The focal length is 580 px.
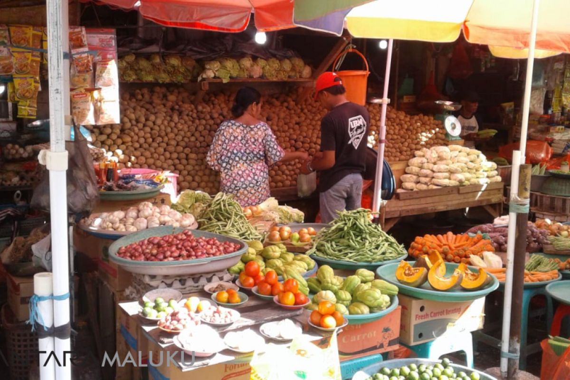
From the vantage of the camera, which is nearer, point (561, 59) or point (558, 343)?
point (558, 343)

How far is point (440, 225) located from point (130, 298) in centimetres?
563

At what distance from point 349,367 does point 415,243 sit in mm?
2068

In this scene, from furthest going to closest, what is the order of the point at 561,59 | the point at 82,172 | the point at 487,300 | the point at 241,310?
the point at 561,59
the point at 487,300
the point at 82,172
the point at 241,310

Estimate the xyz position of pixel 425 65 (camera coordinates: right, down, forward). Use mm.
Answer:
(2228, -1973, 9172)

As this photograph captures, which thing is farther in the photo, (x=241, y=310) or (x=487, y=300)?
(x=487, y=300)

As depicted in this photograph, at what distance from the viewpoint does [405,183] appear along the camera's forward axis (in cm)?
718

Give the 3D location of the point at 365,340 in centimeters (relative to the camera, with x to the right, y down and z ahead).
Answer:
(44, 81, 314)

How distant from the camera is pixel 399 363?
2.99m

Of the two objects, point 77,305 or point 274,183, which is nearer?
point 77,305

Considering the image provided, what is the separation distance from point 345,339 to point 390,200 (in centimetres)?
396

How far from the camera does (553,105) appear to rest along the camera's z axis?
29.7 feet

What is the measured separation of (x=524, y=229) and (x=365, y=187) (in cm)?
338

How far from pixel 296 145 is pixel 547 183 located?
3418mm

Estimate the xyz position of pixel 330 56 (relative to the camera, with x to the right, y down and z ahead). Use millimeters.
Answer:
(544, -1588, 6887)

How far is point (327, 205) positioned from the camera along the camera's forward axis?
564cm

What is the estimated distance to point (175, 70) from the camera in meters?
6.29

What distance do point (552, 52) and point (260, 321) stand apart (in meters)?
4.34

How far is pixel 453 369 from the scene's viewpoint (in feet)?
9.75

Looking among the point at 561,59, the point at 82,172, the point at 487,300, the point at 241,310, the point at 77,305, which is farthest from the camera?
the point at 561,59

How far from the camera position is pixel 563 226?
5.52 m

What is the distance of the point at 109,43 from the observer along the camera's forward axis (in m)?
4.77

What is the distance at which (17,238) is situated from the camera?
436cm
